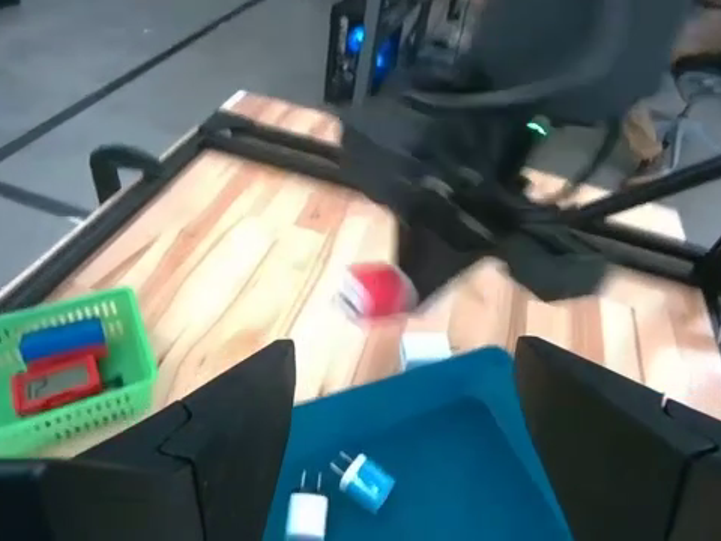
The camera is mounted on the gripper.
Operator: Does the basket seen at (11, 435) appear on the right-hand side relative to the gripper? True or false?
Robot: False
Operator: how far do the fingers have to go forward to get to the basket seen at (11, 435)
Report lengths in cm.
Robot: 19.3
Operator: Is the small white block seen at (425, 346) beyond where the jaws end up after a 66 centimetres advance along their pointing direction? True or false?
Robot: False
Operator: Right or left: which way to slide the gripper toward the small white block seen at (425, 346)?
Robot: right
